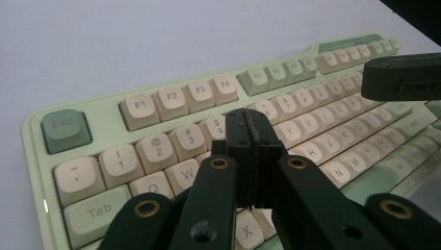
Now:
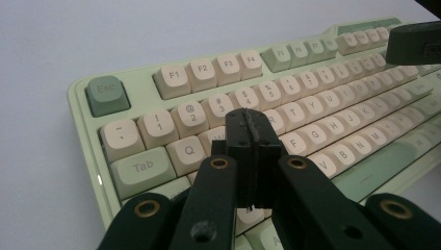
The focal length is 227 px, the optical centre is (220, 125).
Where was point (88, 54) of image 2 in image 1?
[56, 78]
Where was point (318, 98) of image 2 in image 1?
[296, 123]
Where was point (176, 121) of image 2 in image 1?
[140, 156]
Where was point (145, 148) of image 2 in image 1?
[105, 187]
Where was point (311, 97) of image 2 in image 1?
[288, 122]
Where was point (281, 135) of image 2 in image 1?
hidden
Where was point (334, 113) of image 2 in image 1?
[311, 138]
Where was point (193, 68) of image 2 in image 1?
[162, 96]
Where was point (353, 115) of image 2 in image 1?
[332, 139]
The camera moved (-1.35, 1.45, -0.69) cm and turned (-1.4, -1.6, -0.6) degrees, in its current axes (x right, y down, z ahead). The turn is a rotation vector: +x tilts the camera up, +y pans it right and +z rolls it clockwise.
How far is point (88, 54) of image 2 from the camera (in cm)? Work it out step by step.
Same point in image 1: (56, 78)
Lens distortion: small
With the camera's turn undone = (56, 78) rotated by (1.4, 1.6, 0.6) degrees = (65, 71)
Disparity in x = 65 - 88 = -23 px
Pixels from centre = 65 - 220 = -155 px
Depth = (focal length · move right - pixels from centre · move ahead) / disparity = (227 · (-1.35) - (-155) · (-0.69)) / (-23) = (-306.45 - 106.95) / (-23) = -413.4 / (-23) = 18.0 cm
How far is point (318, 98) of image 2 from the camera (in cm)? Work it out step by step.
Same point in image 1: (296, 123)
Lens distortion: small
With the camera's turn undone = (296, 123) rotated by (1.4, 1.6, 0.6) degrees = (303, 118)
Disparity in y = 118 - 98 = 20 px
Pixels from centre = 118 - 125 = -7 px
Depth = (focal length · move down - pixels from centre · move ahead) / disparity = (227 · 1.45 - (-7) · (-0.69)) / 20 = (329.15 - 4.83) / 20 = 324.32 / 20 = 16.2 cm
